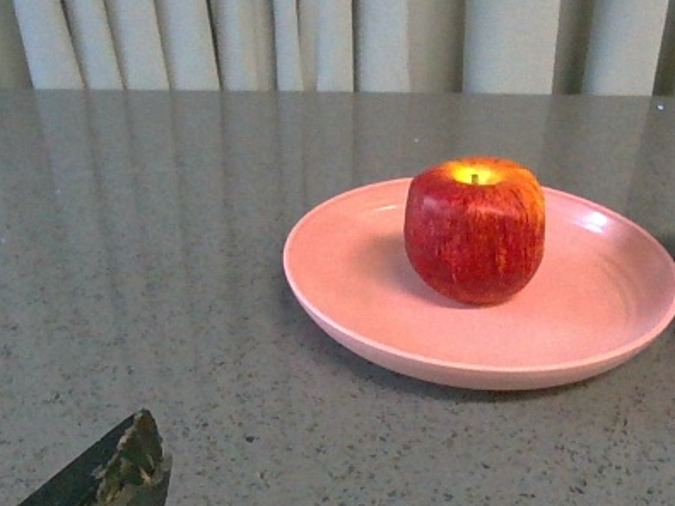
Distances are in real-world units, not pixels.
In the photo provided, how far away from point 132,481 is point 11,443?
211 mm

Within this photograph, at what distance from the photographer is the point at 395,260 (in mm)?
381

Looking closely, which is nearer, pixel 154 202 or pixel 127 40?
pixel 154 202

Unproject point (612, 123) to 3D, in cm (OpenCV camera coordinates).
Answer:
(25.9, -12.1, 63.1)

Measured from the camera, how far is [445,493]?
0.24 m

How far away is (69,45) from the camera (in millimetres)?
717

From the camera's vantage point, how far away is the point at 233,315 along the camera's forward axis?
13.56 inches

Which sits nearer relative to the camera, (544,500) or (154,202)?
(544,500)

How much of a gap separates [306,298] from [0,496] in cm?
13.9

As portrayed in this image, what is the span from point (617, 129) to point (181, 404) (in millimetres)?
500

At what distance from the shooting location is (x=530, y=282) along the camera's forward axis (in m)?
0.36

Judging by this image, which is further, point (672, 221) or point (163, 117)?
point (163, 117)

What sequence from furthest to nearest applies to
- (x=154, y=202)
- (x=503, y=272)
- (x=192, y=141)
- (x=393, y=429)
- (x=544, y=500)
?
1. (x=192, y=141)
2. (x=154, y=202)
3. (x=503, y=272)
4. (x=393, y=429)
5. (x=544, y=500)

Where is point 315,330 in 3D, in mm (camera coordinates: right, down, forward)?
(-10, 38, 330)

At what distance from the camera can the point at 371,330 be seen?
12.58 inches

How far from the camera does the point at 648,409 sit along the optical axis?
0.904 feet

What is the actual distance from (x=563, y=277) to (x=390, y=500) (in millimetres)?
177

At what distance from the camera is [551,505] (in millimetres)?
232

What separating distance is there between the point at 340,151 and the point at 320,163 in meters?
0.03

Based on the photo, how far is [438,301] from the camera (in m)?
0.34

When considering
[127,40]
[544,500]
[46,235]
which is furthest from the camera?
[127,40]

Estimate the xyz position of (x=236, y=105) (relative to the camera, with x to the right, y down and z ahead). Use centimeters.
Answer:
(-9.8, -14.4, 68.1)

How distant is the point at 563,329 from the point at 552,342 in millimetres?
14
